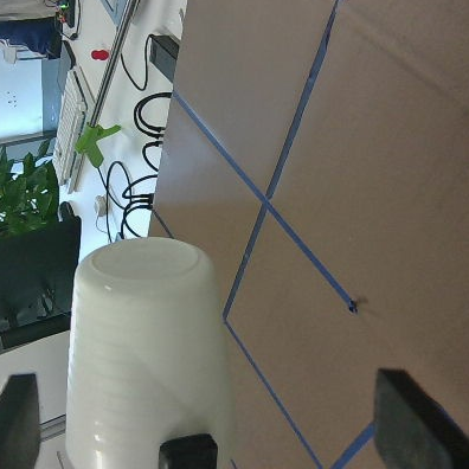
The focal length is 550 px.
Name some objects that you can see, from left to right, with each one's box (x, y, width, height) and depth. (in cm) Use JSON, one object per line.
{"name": "white plastic cup", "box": [66, 238, 167, 231], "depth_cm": 20.0}
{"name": "green clamp", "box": [75, 124, 46, 44], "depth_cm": 114.0}
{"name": "black cable", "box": [120, 173, 38, 65], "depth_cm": 105.1}
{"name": "black cable", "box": [134, 92, 38, 80], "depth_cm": 93.1}
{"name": "black box", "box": [149, 34, 31, 48], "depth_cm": 88.1}

